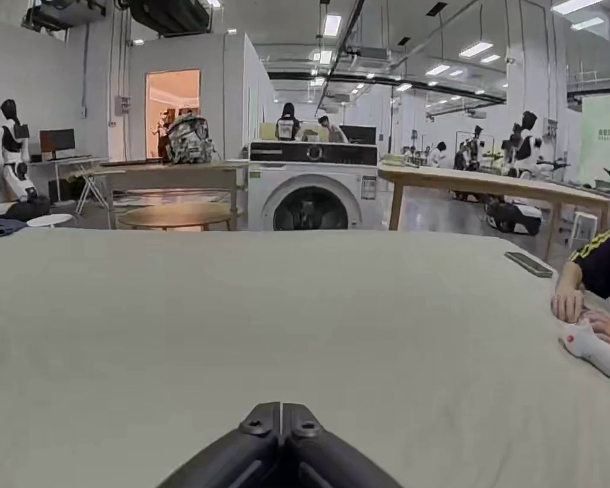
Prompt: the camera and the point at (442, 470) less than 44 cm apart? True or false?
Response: true

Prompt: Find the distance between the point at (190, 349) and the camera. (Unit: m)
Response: 0.420 m

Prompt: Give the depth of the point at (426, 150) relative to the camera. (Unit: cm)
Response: 763.0 cm

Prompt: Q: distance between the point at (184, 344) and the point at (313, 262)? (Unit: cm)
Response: 40.1 cm

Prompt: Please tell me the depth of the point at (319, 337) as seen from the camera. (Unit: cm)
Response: 47.0 cm

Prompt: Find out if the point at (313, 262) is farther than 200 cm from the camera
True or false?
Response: false

